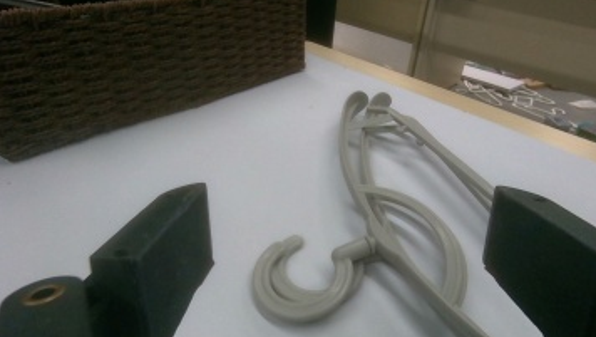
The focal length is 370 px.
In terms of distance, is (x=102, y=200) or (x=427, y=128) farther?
(x=427, y=128)

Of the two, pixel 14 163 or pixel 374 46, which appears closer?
pixel 14 163

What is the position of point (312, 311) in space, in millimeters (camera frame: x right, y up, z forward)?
(9, -85, 215)

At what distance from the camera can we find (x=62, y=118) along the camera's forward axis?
1.165 feet

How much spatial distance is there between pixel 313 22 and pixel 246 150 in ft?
3.712

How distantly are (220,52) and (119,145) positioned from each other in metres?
0.156

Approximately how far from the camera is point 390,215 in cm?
29.3

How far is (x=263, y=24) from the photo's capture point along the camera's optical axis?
46.1 cm

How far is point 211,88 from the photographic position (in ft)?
1.467

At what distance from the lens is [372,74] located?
564 mm

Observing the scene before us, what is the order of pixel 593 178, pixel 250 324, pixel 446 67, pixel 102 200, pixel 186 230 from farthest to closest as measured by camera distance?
pixel 446 67 → pixel 593 178 → pixel 102 200 → pixel 250 324 → pixel 186 230

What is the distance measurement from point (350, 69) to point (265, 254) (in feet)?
1.261

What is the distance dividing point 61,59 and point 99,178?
112 millimetres

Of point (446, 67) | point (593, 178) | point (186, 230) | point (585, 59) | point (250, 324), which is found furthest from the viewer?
point (446, 67)

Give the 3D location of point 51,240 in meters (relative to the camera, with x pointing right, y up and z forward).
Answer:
(-0.178, -0.052, 0.268)

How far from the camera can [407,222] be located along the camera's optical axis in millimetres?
287

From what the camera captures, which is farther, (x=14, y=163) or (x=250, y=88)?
(x=250, y=88)

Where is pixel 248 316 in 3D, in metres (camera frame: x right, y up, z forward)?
(-0.030, -0.089, 0.220)

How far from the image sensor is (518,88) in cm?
216.6

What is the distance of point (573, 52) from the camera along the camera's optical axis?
1.325 m

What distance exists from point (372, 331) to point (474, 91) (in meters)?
2.224

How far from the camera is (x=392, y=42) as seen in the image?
1.969 m

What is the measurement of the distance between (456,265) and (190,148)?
10.45 inches
